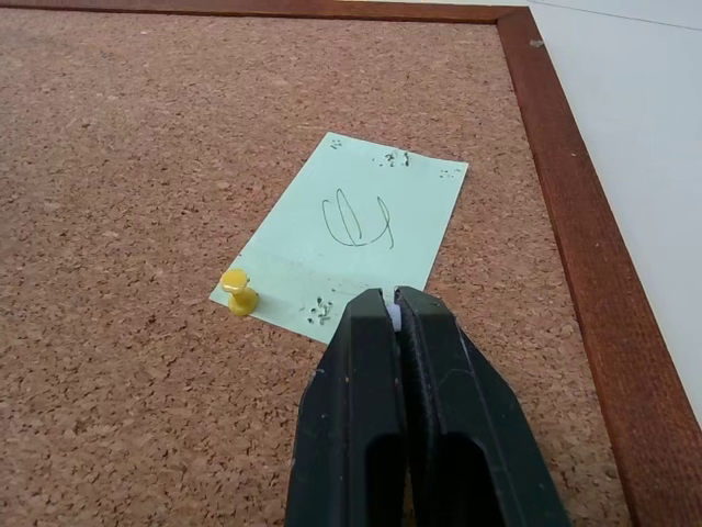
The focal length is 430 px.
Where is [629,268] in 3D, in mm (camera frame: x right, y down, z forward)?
(75, 1, 114)

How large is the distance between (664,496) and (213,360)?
96mm

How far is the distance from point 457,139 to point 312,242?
0.068m

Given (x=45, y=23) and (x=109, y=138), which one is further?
(x=45, y=23)

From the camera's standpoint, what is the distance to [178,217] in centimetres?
12.9

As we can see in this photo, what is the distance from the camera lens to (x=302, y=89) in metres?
0.172

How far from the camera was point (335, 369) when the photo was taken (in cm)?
7.2

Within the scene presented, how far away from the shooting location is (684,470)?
0.085 metres

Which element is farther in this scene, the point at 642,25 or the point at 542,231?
the point at 642,25

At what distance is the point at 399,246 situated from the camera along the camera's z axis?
12.2cm

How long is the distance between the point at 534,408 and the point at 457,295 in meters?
0.032

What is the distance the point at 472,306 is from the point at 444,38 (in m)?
0.147

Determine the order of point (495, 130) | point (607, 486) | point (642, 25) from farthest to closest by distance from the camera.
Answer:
point (642, 25), point (495, 130), point (607, 486)

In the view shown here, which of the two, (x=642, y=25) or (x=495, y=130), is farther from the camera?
(x=642, y=25)

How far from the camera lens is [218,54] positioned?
0.191 meters

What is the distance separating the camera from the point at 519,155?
0.147 m

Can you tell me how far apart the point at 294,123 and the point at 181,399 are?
0.105 m

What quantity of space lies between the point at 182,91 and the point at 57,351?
0.114m

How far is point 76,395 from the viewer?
0.312 ft

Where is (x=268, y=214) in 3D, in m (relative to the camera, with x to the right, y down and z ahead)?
(-0.023, -0.015, 0.130)

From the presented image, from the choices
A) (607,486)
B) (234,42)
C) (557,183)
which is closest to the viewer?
(607,486)

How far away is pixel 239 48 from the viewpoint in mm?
194

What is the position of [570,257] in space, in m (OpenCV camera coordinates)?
(0.061, -0.002, 0.117)
